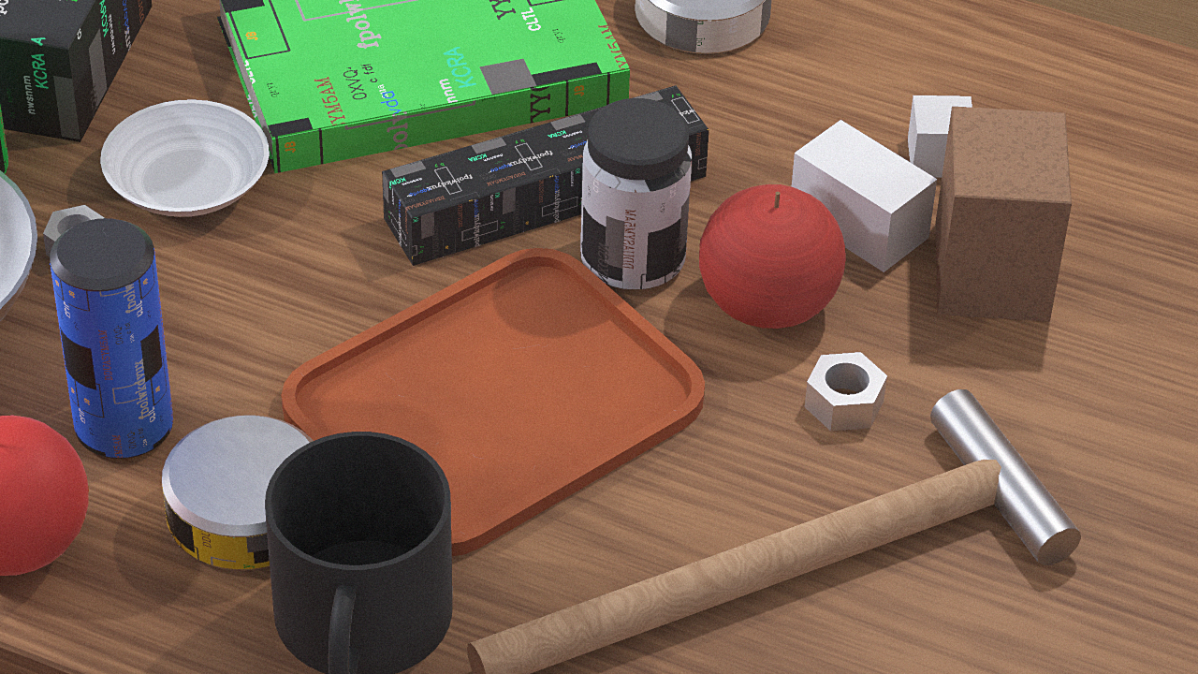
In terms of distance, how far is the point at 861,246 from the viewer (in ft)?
5.680

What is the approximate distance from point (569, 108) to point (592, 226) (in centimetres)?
14.9

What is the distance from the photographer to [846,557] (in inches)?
61.61

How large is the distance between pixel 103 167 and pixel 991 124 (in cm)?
51.1

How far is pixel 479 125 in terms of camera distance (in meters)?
1.801

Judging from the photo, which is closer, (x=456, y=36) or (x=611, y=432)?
(x=611, y=432)

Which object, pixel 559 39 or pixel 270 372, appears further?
pixel 559 39

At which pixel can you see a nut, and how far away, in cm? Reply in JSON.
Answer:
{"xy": [848, 377], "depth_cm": 165.6}

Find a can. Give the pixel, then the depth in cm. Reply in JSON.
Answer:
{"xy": [226, 488], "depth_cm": 155.3}

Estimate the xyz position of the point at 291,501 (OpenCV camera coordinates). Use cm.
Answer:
(-15.5, 8.3, 152.0)

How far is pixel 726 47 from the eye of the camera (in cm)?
185.6

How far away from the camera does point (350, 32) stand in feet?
5.991

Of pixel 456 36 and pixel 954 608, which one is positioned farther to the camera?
pixel 456 36

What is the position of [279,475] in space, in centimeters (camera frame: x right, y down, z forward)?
(-15.9, 6.9, 149.4)

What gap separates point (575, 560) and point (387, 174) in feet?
0.918

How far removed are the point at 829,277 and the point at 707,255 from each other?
6.9 cm

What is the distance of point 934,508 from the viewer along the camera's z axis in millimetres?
1574

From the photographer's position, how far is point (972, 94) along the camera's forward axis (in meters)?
1.842

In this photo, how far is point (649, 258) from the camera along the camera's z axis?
66.53 inches
